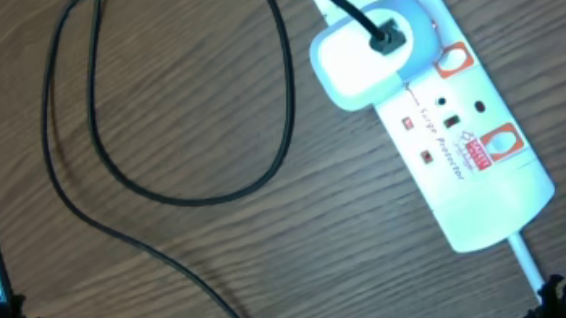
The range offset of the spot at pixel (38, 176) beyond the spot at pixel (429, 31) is 0.17 meters.
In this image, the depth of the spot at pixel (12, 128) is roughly 0.45 meters.
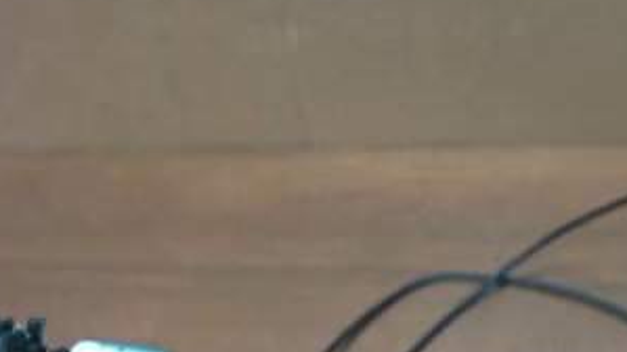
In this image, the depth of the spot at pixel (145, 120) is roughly 0.69 meters.
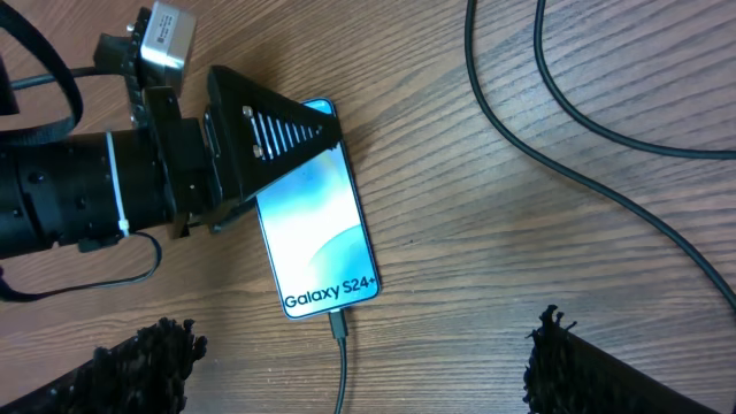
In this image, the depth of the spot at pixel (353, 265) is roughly 0.29 meters.
